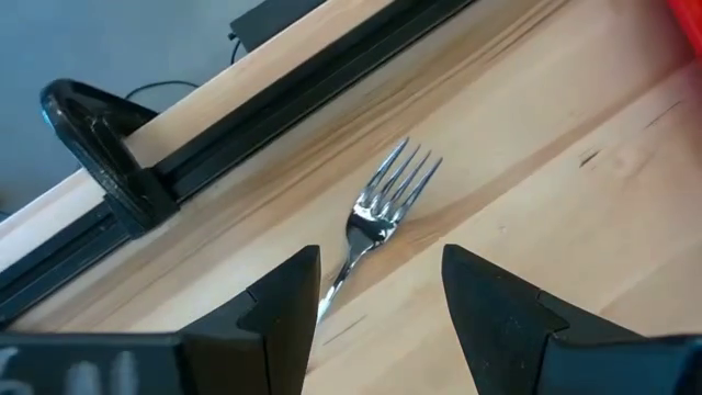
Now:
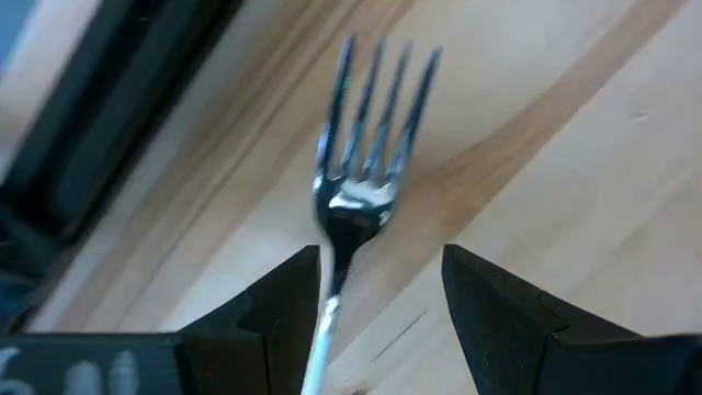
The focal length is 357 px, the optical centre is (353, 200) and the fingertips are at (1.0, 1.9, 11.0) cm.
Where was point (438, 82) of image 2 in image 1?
[436, 173]
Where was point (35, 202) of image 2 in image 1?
[167, 182]
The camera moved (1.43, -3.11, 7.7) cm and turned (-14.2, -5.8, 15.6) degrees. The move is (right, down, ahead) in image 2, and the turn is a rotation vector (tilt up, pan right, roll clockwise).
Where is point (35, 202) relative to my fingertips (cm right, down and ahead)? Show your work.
In image 1: (167, 182)
Lens distortion: small
Corrected for the turn = (167, 182) rotated by (14.2, 5.8, -15.6) degrees = (197, 140)
Disparity in x = 197 - 35 = 162 px
Pixels from centre = 197 - 353 = -156 px
Depth = (focal length * move right - pixels from centre * move ahead) / disparity = (357 * 1.43 - (-156) * 7.7) / 162 = (510.51 - (-1201.2)) / 162 = 1711.71 / 162 = 10.6 cm
Right of the camera ≈ -9.6 cm
Down from the camera ≈ 0.1 cm
From the fingertips = (right, down, depth) - fingertips = (-9.6, 0.1, 10.6) - (1.0, 1.9, 11.0) = (-10.6, -1.8, -0.4) cm
Between the fingers? no
